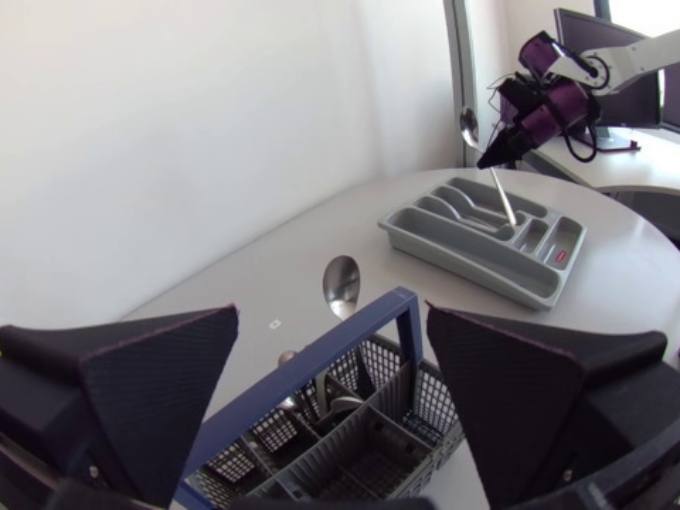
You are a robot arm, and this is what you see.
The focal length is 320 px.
Q1. What's the depth of point (289, 486) in this frame? No need to be exact. Spell it out.
A1. twenty-one centimetres

Q2. camera to point (315, 383) distance pls
No need to be exact. Spell it out.
A2. twenty-nine centimetres

Q3. In this picture, how far from the camera is point (353, 439)? No need to be exact. Spell it out.
A3. twenty-five centimetres

Q4. What's the as-the-crow-flies distance from point (315, 383) to point (173, 473)? No need to be exact. Spell it out.
A4. twenty-four centimetres

Q5. Estimate the distance between the camera and point (173, 473). No need to be exact. Spell it out.
A5. seven centimetres

Q6. Give me the direct distance from point (289, 486) to point (509, 288). No need to be exact. Spell it out.
A6. forty centimetres

